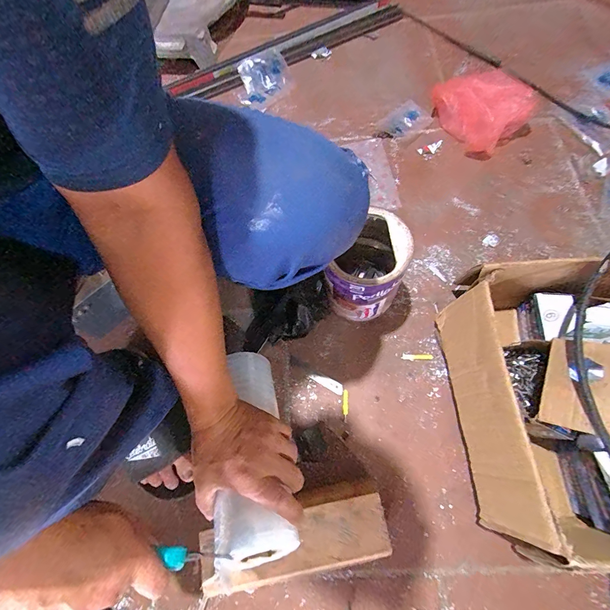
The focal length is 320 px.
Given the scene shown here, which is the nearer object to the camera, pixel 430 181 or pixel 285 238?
pixel 285 238

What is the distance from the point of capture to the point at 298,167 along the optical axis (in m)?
0.25

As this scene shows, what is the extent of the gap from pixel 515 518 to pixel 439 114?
769 millimetres

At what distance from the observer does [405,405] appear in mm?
527

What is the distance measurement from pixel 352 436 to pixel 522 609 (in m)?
0.30

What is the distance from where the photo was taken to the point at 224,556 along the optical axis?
329 millimetres

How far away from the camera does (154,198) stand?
0.21 meters

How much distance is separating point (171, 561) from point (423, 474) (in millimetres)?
358

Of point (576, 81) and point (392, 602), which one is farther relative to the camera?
point (576, 81)

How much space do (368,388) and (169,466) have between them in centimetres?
33.2

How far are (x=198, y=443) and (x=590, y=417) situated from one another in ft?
1.47

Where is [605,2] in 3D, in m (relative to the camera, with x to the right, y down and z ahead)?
(0.625, -0.628, 0.672)

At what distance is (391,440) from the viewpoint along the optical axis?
0.51m

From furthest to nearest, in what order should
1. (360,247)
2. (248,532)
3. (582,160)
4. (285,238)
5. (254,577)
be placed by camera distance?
(582,160), (360,247), (254,577), (248,532), (285,238)

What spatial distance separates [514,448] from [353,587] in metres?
0.29

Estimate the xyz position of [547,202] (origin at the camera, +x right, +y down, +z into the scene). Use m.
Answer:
(0.485, -0.205, 0.646)

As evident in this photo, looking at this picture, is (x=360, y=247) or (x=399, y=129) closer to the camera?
(x=360, y=247)

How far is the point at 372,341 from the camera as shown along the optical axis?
57.3 cm

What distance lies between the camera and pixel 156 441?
1.565 ft

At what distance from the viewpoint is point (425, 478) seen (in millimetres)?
487

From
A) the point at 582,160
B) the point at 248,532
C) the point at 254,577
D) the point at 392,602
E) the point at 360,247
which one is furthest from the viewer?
the point at 582,160

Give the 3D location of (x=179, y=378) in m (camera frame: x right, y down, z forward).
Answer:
(-0.125, 0.073, 0.321)

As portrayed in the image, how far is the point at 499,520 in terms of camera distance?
1.333 feet
